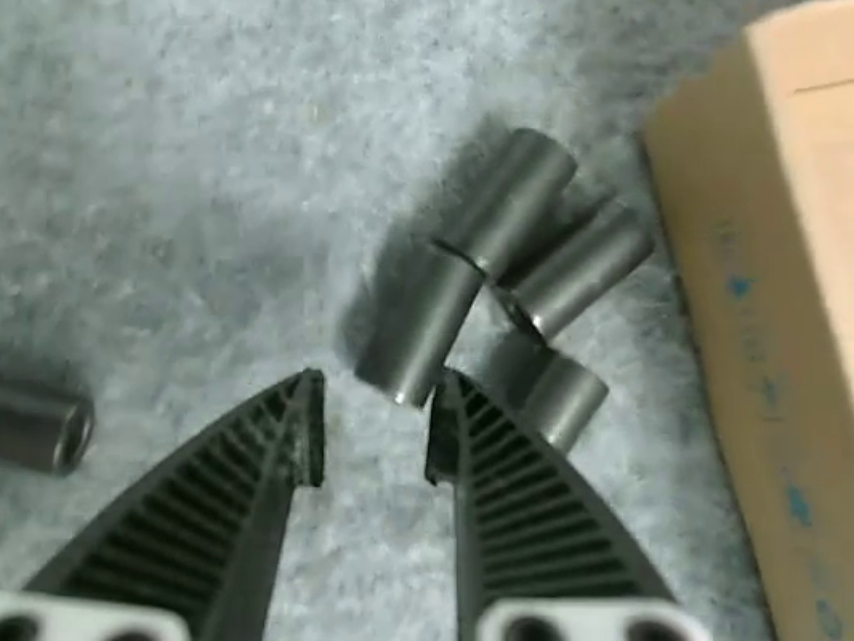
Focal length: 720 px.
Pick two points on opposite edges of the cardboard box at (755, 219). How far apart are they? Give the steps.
Real span ~ 11.6 cm
Edges: (755, 23), (755, 555)
Span in pixels = 555 - 23 = 532 px
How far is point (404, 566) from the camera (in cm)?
16.4
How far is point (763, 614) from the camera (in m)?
0.17
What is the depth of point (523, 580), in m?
0.08
